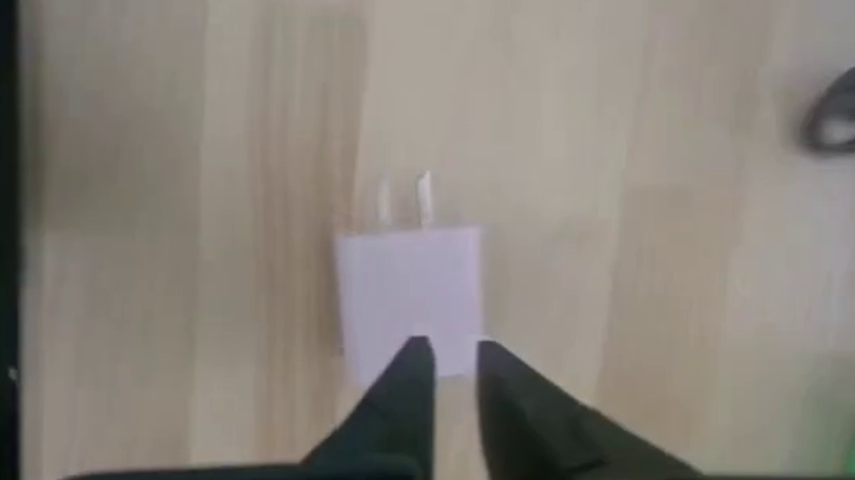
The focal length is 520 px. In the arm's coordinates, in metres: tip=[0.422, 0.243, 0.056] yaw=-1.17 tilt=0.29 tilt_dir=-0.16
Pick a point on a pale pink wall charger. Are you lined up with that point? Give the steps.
Pale pink wall charger: at (407, 270)
Where the gripper would land: (417, 312)
Gap right in the image ≈ -0.003 m
Gap up in the image ≈ 0.014 m
Image right, in the arm's axes = (cos(yaw), sin(yaw)) = (cos(-1.17), sin(-1.17)) = (0.390, -0.921)
Image up, in the arm's axes = (-sin(yaw), cos(yaw)) = (0.921, 0.390)
Move = gap right * image right + gap up * image up = -0.003 * (0.390, -0.921) + 0.014 * (0.921, 0.390) = (0.012, 0.008) m
Goal = tip + move = (0.422, 0.243) + (0.012, 0.008) = (0.434, 0.251) m
Distance to move = sqrt(0.012^2 + 0.008^2) = 0.014 m
Lined up (within 0.02 m)? 0.014 < 0.02, so yes
